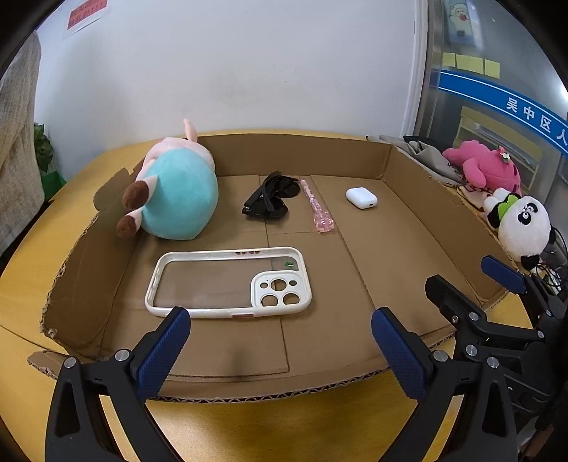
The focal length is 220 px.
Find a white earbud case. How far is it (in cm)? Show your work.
Pixel: (362, 197)
Edges: (349, 188), (373, 206)
Apparent size = √((373 - 349)² + (206 - 188)²) = 30 px
Actual size ≈ 4.6 cm
Depth = focal length × actual size / apparent size = 220 × 4.6 / 30 = 33.7 cm
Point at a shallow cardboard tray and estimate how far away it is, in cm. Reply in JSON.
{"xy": [419, 220], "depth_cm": 31.7}
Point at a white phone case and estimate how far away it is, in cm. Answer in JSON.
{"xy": [227, 280], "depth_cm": 20.7}
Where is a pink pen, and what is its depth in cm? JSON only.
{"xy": [316, 205], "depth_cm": 29.9}
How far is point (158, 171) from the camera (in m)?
0.179
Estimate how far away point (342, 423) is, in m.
0.115
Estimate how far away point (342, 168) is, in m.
0.398
